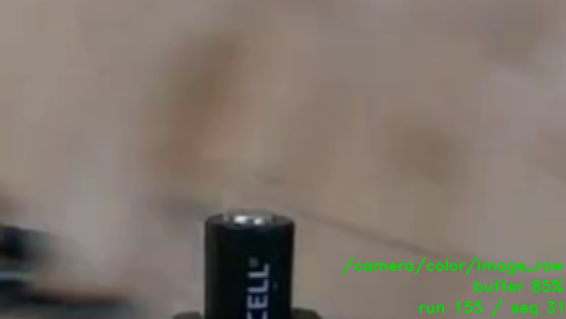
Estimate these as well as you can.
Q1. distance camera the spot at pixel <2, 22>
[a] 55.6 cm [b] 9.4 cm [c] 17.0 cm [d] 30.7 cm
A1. d

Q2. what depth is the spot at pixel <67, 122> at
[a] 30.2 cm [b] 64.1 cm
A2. a

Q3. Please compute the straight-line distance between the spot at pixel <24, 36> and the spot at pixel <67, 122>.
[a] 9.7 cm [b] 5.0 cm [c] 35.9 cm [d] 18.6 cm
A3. b

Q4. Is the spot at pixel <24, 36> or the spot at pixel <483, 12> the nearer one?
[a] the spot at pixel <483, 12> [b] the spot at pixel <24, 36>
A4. b

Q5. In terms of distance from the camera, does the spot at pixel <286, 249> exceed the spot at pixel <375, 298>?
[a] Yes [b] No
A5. b

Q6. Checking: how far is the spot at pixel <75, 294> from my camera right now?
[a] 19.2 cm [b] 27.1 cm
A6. b

